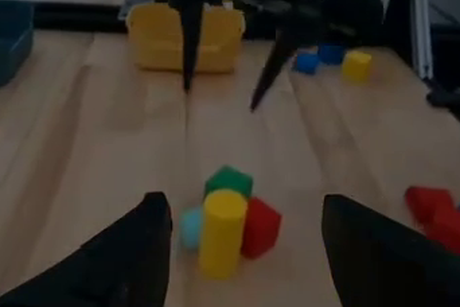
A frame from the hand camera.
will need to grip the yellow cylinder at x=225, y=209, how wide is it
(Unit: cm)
2.7
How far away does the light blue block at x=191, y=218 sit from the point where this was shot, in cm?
33.3
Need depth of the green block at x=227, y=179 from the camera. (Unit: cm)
34.6
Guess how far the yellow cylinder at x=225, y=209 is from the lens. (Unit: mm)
285
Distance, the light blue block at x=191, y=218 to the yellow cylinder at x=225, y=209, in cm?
5.6
